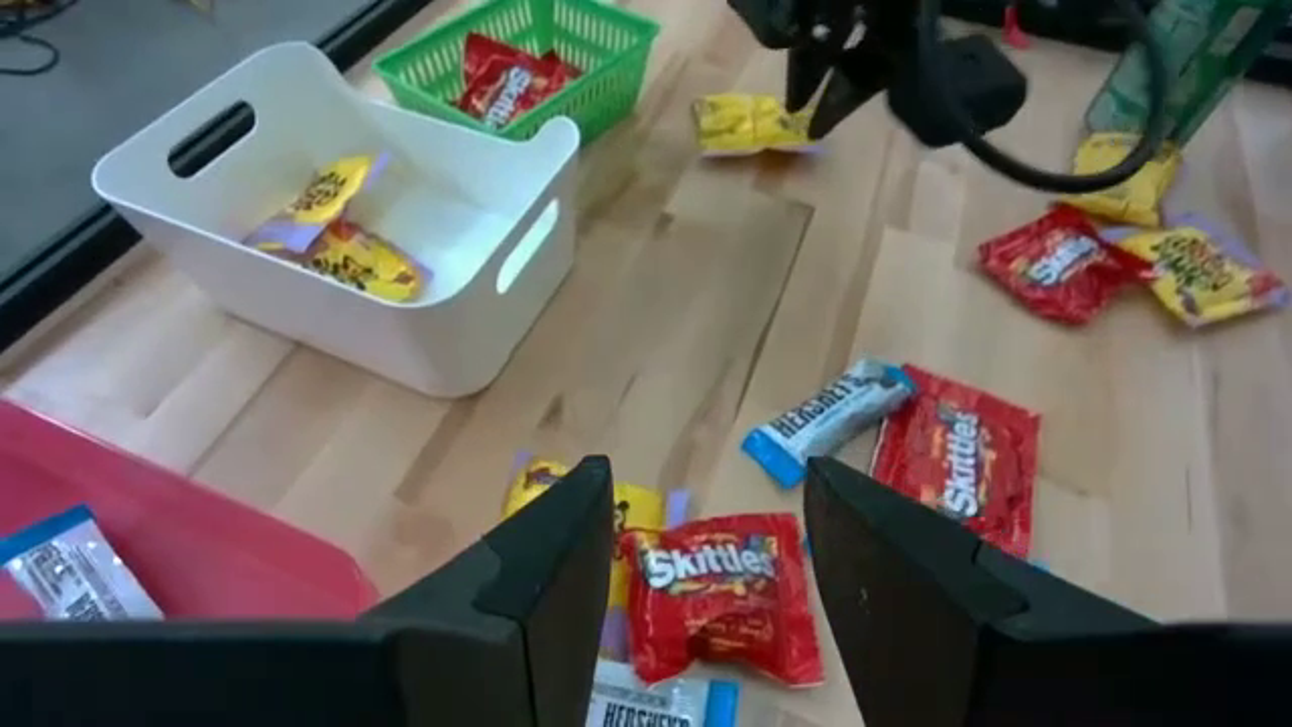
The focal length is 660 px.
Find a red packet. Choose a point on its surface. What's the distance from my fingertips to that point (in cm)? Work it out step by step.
Where the fingertips would meet: pixel (712, 484), depth ≈ 11.0 cm
Red packet: pixel (721, 588), depth ≈ 25.3 cm
Ahead = object depth - fingertip depth = 25.3 - 11.0 = 14.3 cm
Right of the fingertips ≈ 1.7 cm
Down from the fingertips ≈ 6.6 cm
Distance = √(ahead² + right² + down²) = √(14.3² + 1.7² + 6.6²) = 15.8 cm
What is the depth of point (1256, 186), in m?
0.433
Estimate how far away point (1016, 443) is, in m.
0.311
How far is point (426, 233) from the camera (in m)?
0.381
